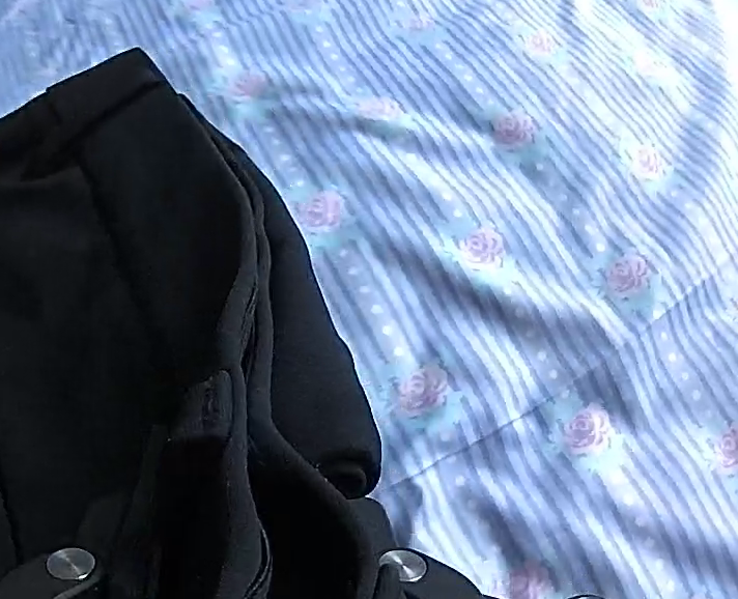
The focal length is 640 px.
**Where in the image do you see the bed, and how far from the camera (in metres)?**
x=534, y=75, 0.304 metres

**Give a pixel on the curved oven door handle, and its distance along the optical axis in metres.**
not found

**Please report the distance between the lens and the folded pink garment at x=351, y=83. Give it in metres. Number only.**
not in view

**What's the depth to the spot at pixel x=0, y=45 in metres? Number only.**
0.324

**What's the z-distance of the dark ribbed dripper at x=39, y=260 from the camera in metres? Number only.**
no dark ribbed dripper in this image

